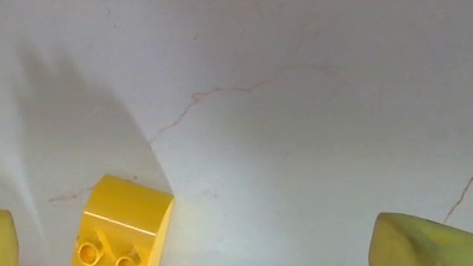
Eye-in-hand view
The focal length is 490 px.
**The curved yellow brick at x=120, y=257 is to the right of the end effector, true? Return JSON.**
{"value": false}

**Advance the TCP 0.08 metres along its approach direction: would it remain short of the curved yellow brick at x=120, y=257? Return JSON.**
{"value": false}

